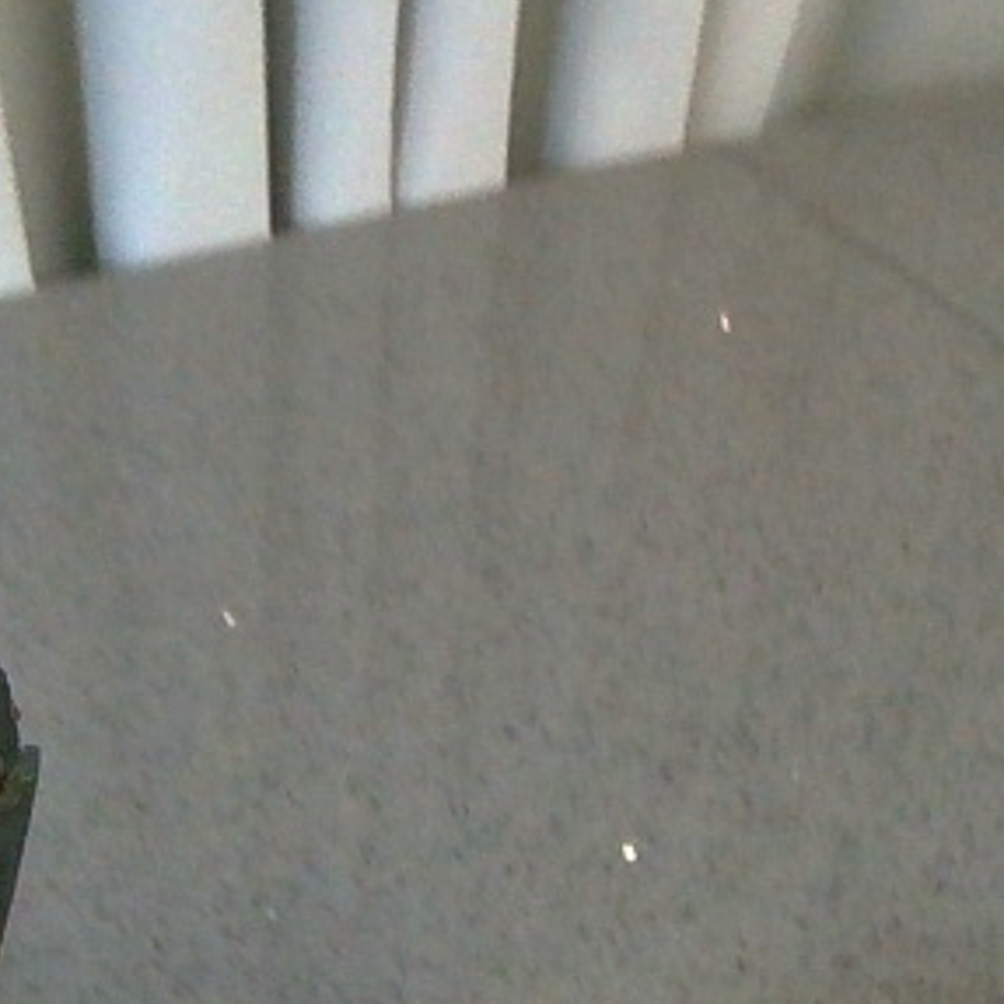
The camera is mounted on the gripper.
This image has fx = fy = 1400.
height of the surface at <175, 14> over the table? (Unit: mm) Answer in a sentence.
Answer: Relative to the table, the height of the surface at <175, 14> is 114 mm.
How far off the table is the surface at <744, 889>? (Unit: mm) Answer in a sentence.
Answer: Relative to the table, the height of the surface at <744, 889> is 0 mm.
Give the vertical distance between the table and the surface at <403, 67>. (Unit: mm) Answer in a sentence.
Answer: The surface at <403, 67> is 73 mm above the table.
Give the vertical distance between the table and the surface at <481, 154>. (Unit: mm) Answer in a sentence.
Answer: The surface at <481, 154> is 27 mm above the table.
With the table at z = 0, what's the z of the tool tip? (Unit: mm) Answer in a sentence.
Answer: The fingertips are 237 mm off the table.
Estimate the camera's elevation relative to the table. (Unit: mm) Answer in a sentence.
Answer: The lens's height over the table is 313 mm.
